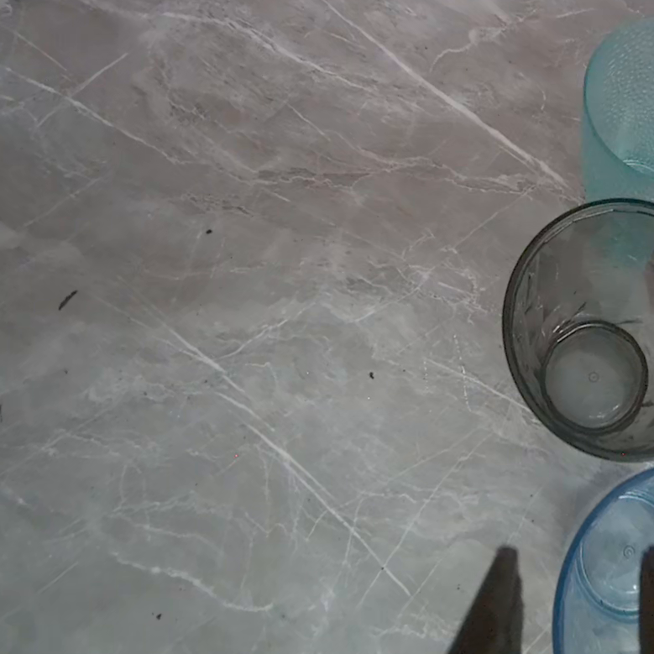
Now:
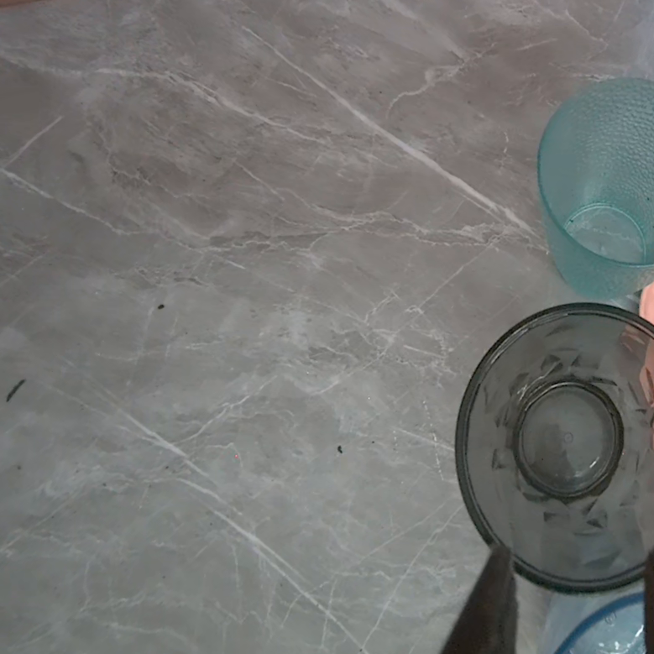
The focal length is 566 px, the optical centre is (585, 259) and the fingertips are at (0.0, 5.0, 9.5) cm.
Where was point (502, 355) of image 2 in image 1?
[537, 264]
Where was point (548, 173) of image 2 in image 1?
[591, 97]
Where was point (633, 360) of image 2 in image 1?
out of view
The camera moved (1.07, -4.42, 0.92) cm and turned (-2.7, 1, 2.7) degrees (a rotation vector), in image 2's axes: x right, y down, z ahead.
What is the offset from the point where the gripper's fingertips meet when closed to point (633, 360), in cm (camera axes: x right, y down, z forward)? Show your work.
In image 1: out of view, so can't triangulate
Estimated depth ≈ 19.5 cm
Right of the camera ≈ 1.6 cm
Down from the camera ≈ 3.3 cm
Offset = (right, down, depth) − fingertips = (1.6, 3.3, 19.5) − (0.0, 5.0, 9.5) = (1.6, -1.7, 10.0) cm
Between the fingers? no
